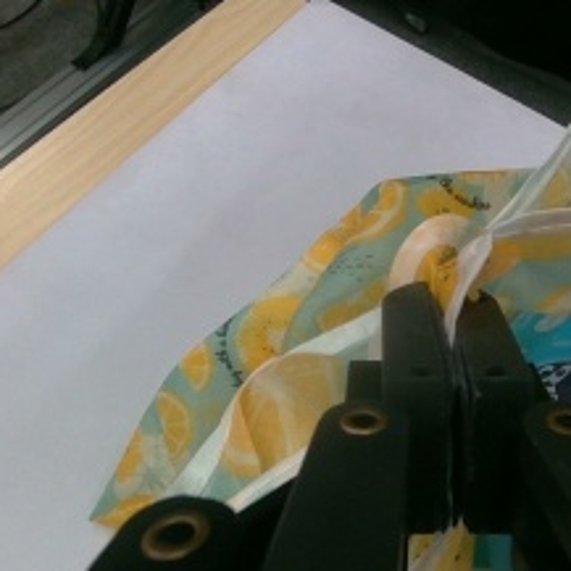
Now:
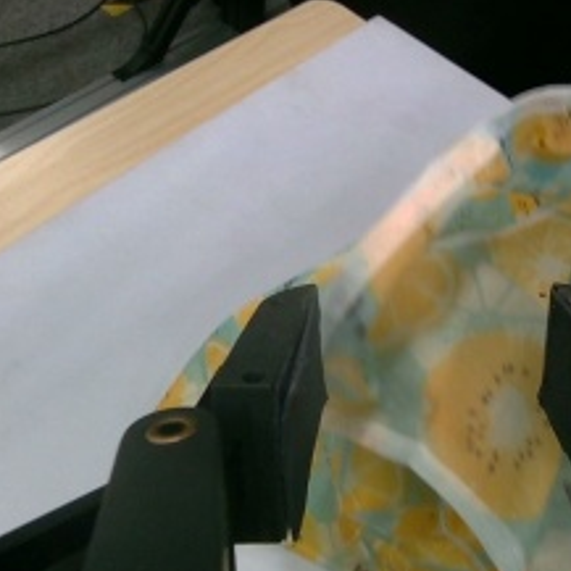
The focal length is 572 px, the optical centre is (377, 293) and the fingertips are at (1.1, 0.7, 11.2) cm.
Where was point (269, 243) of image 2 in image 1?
[222, 269]
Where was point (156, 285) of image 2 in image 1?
[113, 329]
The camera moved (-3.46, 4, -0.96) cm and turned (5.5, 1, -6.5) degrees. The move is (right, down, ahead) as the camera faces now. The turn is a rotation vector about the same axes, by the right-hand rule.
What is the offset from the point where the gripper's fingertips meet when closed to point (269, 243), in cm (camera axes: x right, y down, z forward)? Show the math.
In image 1: (222, 269)
Lens distortion: small
Without the rotation = (222, 269) rotated by (-5.5, -1, 6.5) degrees = (212, 306)
Shift in y = 306 - 243 = 63 px
Pixels from centre = 306 - 293 = 13 px
Depth = (focal length × move down - pixels from centre × move ahead) / shift = (572 × 4 - 13 × (-0.96)) / 63 = (2288 - (-12.48)) / 63 = 2300.48 / 63 = 36.5 cm
Right of the camera = (x - centre x) × depth / focal length = (269 - 377) × 36.5 / 572 = -6.9 cm
Down from the camera = (y - centre y) × depth / focal length = (243 - 293) × 36.5 / 572 = -3.2 cm
From the fingertips = (right, down, depth) - fingertips = (-6.9, -3.2, 36.5) - (1.1, 0.7, 11.2) = (-8.0, -3.9, 25.3) cm
Would the fingertips close on that exact spot? no
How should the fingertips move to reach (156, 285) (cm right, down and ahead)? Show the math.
In image 1: (113, 329)
Lens distortion: small
Without the rotation = (113, 329) rotated by (-5.5, -1, 6.5) degrees = (93, 354)
Shift in y = 354 - 285 = 69 px
Pixels from centre = 354 - 293 = 61 px
Depth = (focal length × move down - pixels from centre × move ahead) / shift = (572 × 4 - 61 × (-0.96)) / 69 = (2288 - (-58.56)) / 69 = 2346.56 / 69 = 34.0 cm
Right of the camera = (x - centre x) × depth / focal length = (156 - 377) × 34.0 / 572 = -13.1 cm
Down from the camera = (y - centre y) × depth / focal length = (285 - 293) × 34.0 / 572 = -0.5 cm
From the fingertips = (right, down, depth) - fingertips = (-13.1, -0.5, 34.0) - (1.1, 0.7, 11.2) = (-14.2, -1.2, 22.8) cm
Would the fingertips close on that exact spot? no
